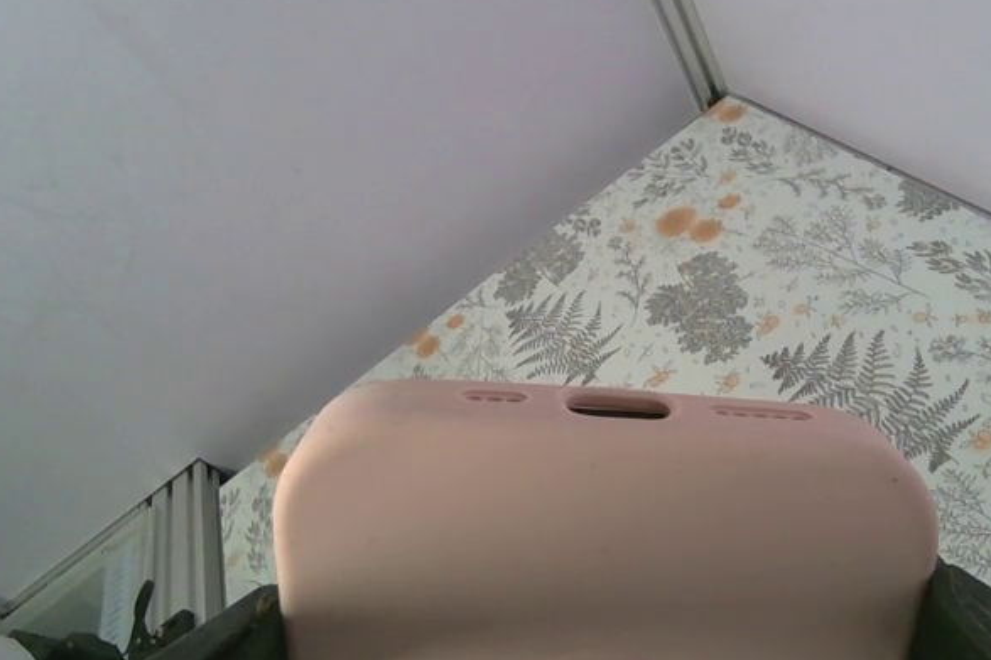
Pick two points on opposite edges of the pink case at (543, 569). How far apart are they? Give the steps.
Actual span: about 7.3 cm
Edges: (279, 569), (932, 569)
Span in pixels = 932 - 279 = 653 px
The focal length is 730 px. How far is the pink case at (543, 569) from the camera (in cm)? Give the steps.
Distance = focal length * actual span / span in pixels = 730 * 7.3 / 653 = 8.2 cm
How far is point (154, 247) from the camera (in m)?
0.69
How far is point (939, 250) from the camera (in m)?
0.54
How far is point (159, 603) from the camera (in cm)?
71.0
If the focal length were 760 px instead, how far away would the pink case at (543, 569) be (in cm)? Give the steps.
Distance = focal length * actual span / span in pixels = 760 * 7.3 / 653 = 8.5 cm
